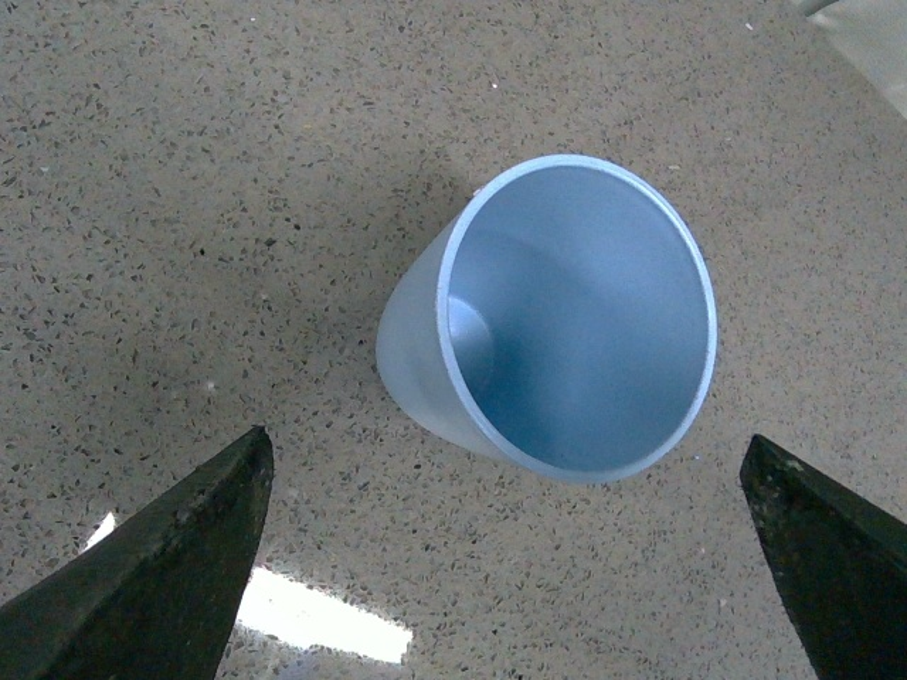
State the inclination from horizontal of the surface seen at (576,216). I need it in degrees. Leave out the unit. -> 89
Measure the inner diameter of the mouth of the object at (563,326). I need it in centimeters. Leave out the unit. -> 7.2
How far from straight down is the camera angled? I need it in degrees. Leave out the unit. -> 24
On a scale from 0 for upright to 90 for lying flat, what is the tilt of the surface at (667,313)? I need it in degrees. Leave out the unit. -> 5
